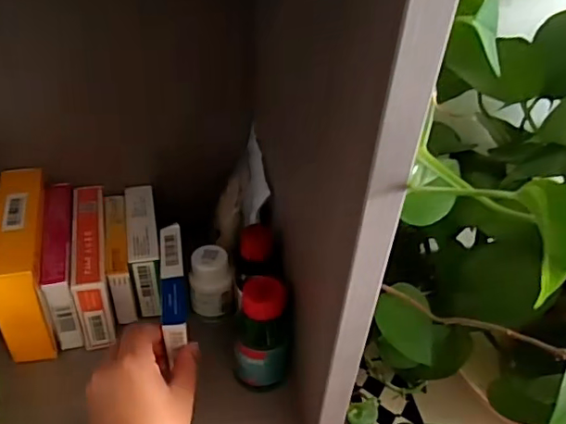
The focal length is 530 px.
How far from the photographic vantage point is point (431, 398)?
48.9 cm

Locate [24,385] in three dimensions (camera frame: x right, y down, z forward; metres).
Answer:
(-0.220, 0.147, 0.412)

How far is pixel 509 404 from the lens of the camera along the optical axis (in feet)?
1.129

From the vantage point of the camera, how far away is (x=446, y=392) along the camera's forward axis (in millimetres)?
487

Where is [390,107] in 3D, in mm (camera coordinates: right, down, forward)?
(36, -35, 201)

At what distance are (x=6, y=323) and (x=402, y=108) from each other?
0.337 m

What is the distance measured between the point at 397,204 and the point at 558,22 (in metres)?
0.280

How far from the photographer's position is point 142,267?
0.429 m

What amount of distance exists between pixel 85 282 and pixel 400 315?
0.234 meters

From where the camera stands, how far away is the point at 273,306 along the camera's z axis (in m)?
0.373

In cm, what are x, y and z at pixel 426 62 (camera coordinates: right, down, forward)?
(4.6, -4.8, 19.3)

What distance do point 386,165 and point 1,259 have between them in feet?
0.985

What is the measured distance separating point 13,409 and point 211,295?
0.193 meters

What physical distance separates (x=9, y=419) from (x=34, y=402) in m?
0.024

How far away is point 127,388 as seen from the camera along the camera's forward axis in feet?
1.033

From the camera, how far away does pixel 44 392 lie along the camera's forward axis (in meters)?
0.416

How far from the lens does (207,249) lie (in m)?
0.446

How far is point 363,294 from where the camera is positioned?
0.263 meters
